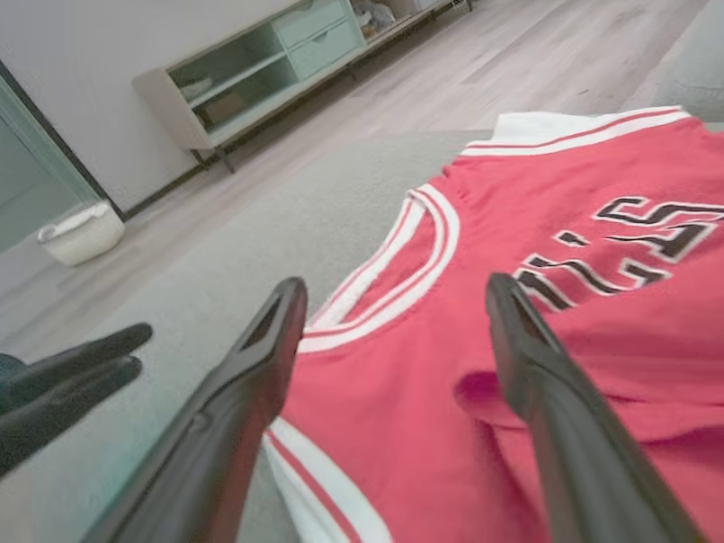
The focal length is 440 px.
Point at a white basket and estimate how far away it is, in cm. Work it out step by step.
Location: (80, 233)
Opposite edges: (48, 254), (117, 215)
Apparent size = √((117 - 48)² + (254 - 215)²) = 79 px
True size ≈ 29.8 cm
Depth = focal length × true size / apparent size = 440 × 29.8 / 79 = 166.0 cm
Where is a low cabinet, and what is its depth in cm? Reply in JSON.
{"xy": [298, 48], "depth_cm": 204.3}
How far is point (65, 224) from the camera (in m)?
1.758
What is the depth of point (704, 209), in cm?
21.5
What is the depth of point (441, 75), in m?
1.919
